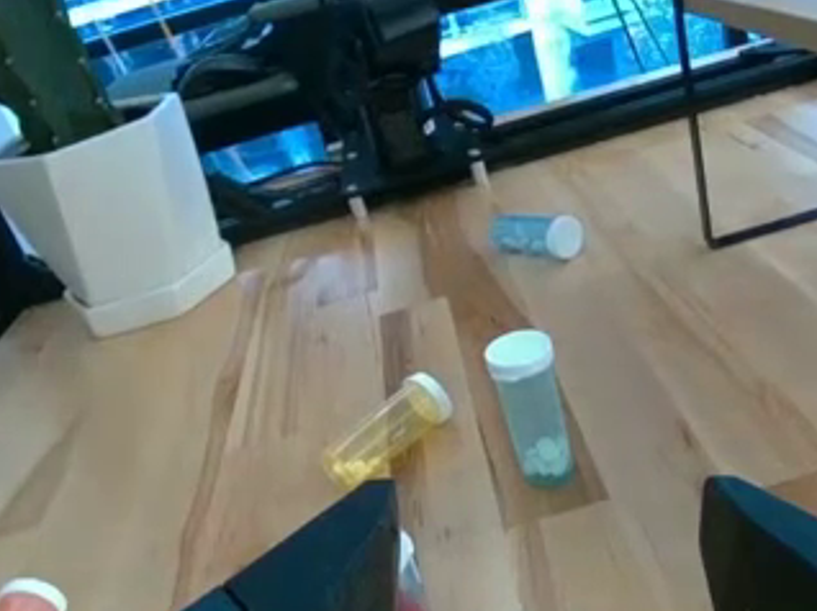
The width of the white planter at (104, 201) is 12.4 cm.
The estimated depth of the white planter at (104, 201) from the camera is 55.5 cm.
